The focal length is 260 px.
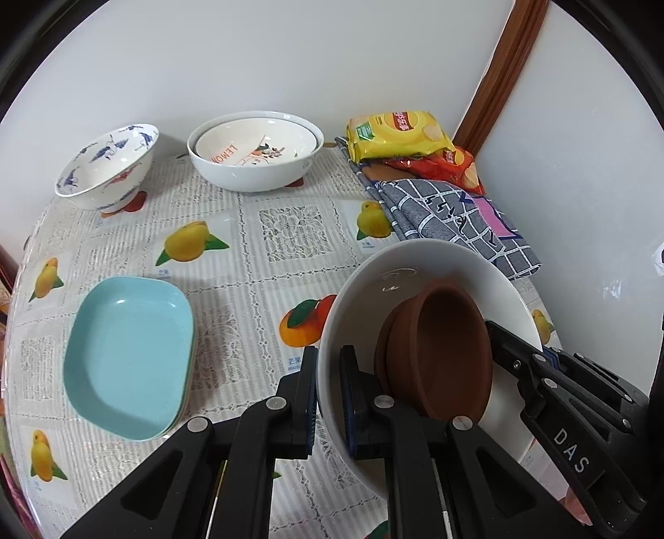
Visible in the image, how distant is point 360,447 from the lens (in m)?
0.06

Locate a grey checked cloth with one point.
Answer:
(452, 224)

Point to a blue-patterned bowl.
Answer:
(108, 170)

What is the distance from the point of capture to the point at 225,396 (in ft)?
0.65

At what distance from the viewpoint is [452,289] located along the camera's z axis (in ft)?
0.36

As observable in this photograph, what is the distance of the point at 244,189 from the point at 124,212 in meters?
0.19

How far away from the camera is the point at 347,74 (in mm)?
344

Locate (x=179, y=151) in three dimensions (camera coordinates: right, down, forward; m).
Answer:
(-0.268, -0.249, 0.356)

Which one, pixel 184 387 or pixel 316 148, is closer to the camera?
pixel 184 387

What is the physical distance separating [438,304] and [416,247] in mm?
30

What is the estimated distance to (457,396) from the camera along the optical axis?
0.350ft

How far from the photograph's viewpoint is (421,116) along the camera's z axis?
35.6 centimetres

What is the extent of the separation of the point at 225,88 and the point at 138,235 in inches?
10.84

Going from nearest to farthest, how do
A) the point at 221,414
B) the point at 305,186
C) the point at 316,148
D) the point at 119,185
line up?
the point at 221,414 < the point at 119,185 < the point at 316,148 < the point at 305,186

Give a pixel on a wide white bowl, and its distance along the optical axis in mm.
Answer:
[419, 265], 122 mm

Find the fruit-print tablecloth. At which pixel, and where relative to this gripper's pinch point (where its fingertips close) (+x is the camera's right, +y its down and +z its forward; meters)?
(291, 232), offset (-0.045, -0.102, 0.173)

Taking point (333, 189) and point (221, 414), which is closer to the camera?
point (221, 414)

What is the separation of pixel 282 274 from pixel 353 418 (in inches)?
8.45

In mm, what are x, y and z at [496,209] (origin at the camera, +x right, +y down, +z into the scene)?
(321, -151, 392)

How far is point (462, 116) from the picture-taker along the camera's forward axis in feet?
1.57

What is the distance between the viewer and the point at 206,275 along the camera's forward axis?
251 millimetres
